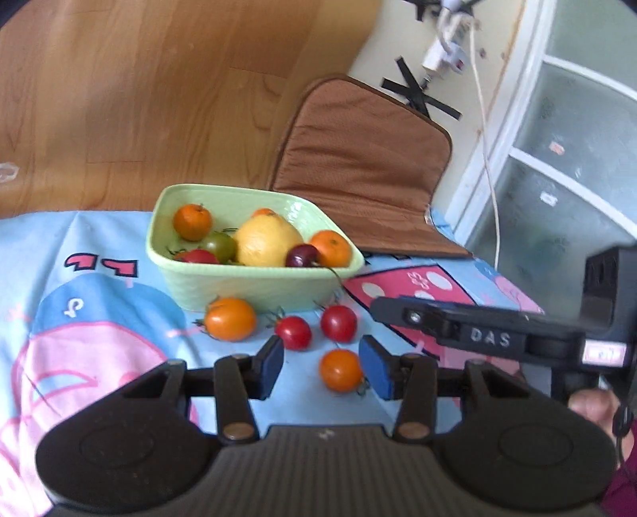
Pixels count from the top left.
Operator: How far off is the spot at pixel [209, 41] from whoever took this picture? A rough figure will do. Answer in a sentence.
Robot: The spot at pixel [209, 41] sits 0.25 m from the camera.
Operator: Using depth, how far is the spot at pixel [78, 197] from the spot at pixel [215, 331]? A rough figure will do. Answer in a sentence.
Robot: The spot at pixel [78, 197] and the spot at pixel [215, 331] are 0.30 m apart.
Operator: I need the actual distance from the spot at pixel [188, 152] to the spot at pixel [243, 321], not the on-screen one. A rough figure will do. Answer in a sentence.
Robot: The vector from the spot at pixel [188, 152] to the spot at pixel [243, 321] has a length of 0.29 m.
Operator: Say the depth of the spot at pixel [475, 387]. A rough figure will do. Answer in a sentence.
Robot: The spot at pixel [475, 387] lies at roughly 0.07 m from the camera.
